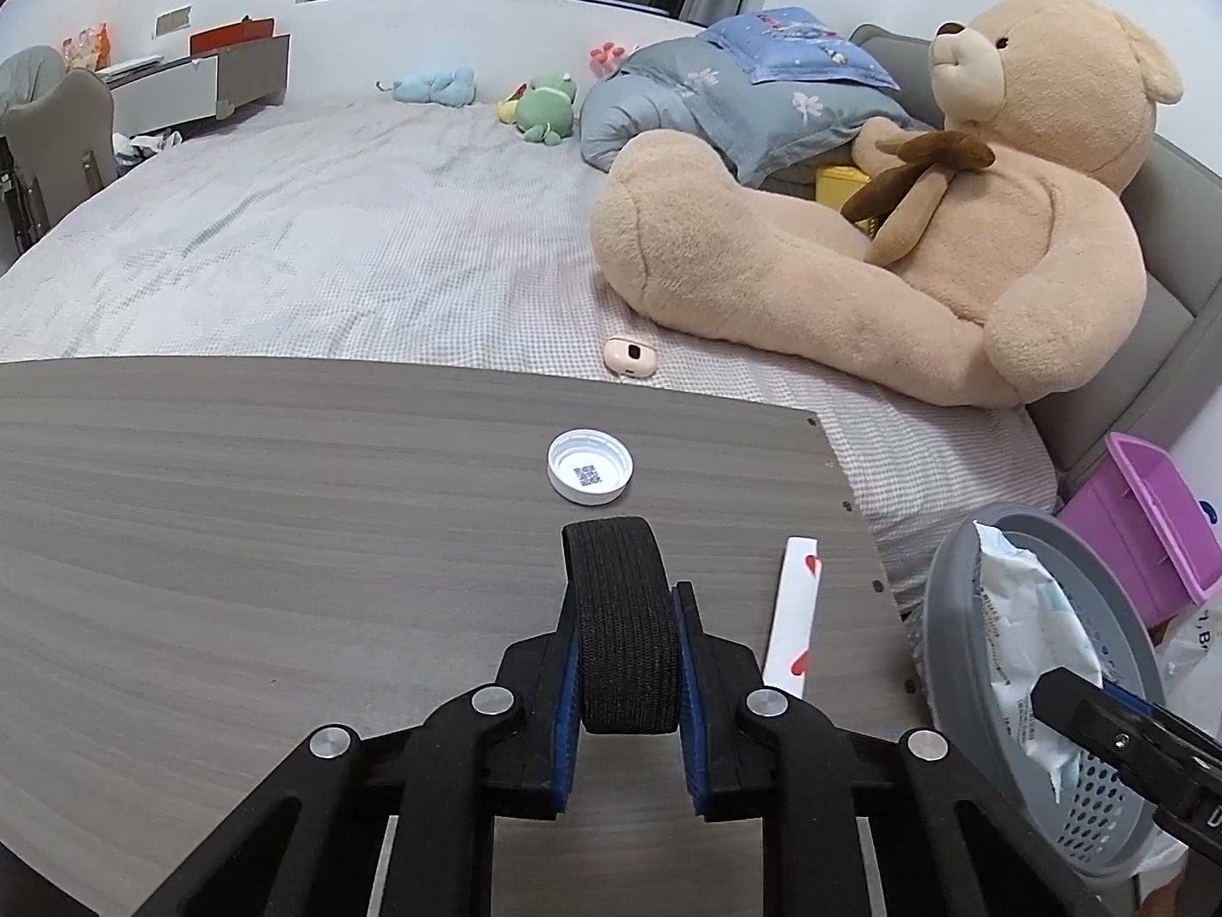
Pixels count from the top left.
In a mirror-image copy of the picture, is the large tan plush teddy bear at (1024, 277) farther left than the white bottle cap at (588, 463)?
Yes
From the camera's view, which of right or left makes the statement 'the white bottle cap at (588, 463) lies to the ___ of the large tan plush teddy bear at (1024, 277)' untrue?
Right
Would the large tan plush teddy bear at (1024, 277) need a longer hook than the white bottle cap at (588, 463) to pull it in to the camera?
Yes
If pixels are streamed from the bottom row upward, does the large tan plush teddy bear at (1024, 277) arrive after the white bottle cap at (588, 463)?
Yes
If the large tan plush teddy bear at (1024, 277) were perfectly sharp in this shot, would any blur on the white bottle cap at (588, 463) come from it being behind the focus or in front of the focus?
In front of the focus
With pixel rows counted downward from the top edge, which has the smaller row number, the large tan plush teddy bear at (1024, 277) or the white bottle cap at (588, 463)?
The large tan plush teddy bear
